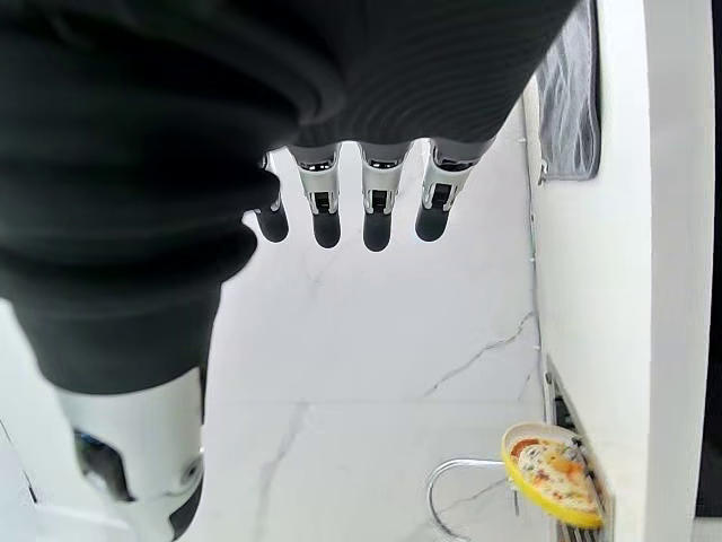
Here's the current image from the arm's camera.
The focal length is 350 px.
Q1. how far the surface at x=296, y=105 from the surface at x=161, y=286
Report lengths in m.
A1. 0.04 m.

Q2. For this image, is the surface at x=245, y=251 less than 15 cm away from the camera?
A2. Yes.

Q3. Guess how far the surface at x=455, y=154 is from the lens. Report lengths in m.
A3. 0.11 m.

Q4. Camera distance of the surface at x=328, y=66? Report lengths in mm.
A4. 64 mm.

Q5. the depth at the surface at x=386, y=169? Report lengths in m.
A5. 0.14 m.

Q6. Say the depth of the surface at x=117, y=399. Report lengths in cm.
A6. 6 cm.

